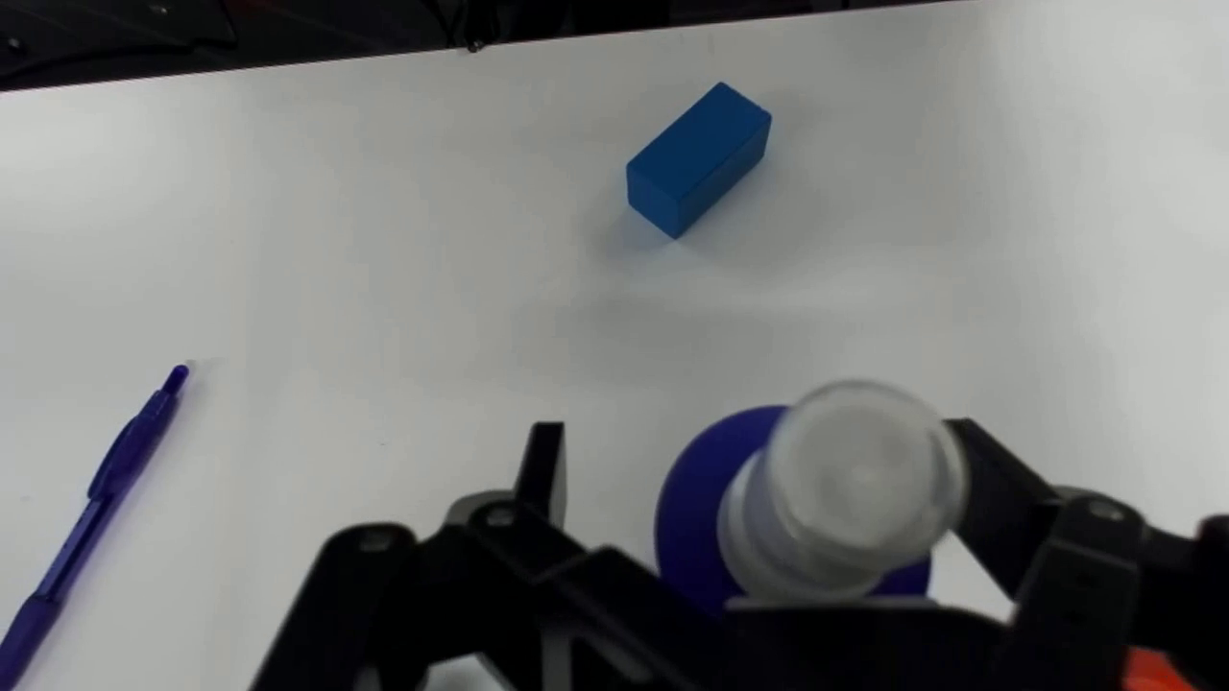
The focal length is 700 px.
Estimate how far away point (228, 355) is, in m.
0.308
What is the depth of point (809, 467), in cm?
11.5
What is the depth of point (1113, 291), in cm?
28.9
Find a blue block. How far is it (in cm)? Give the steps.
Location: (702, 154)
Opposite edges: (640, 212), (755, 104)
Size in the image = sqrt((755 - 640)^2 + (212 - 104)^2) = 158 px
Physical size ≈ 6.7 cm
Distance from the camera = focal length * physical size / size in the image = 700 * 6.7 / 158 = 29.7 cm
